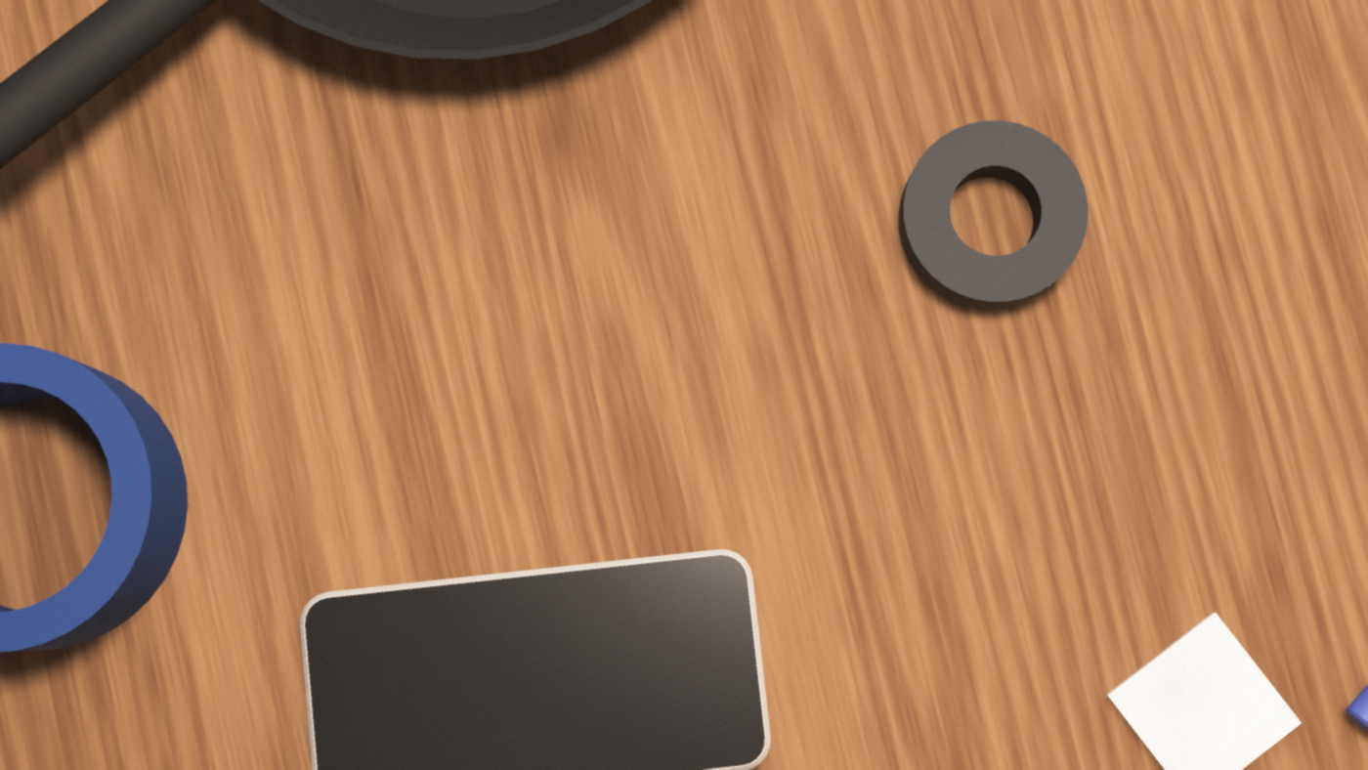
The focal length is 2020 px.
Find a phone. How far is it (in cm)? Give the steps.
Position in the image: (542, 669)
Edge pixels: (306, 696), (761, 657)
Size in pixels = √((761 - 306)² + (696 - 657)²) = 457 px
True size ≈ 15.8 cm
Depth = focal length · true size / size in pixels = 2020 · 15.8 / 457 = 69.8 cm
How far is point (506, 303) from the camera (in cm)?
72.2
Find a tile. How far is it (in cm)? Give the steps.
Position in the image: (1203, 703)
Edge pixels: (1149, 750), (1256, 667)
Size in pixels = √((1256 - 1149)² + (750 - 667)²) = 135 px
True size ≈ 4.7 cm
Depth = focal length · true size / size in pixels = 2020 · 4.7 / 135 = 70.3 cm
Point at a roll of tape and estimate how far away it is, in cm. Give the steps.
Position in the image: (1019, 168)
Edge pixels: (924, 282), (1059, 146)
Size in pixels = √((1059 - 924)² + (282 - 146)²) = 192 px
True size ≈ 6.7 cm
Depth = focal length · true size / size in pixels = 2020 · 6.7 / 192 = 70.5 cm
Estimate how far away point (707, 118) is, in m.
0.729
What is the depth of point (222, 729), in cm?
70.5
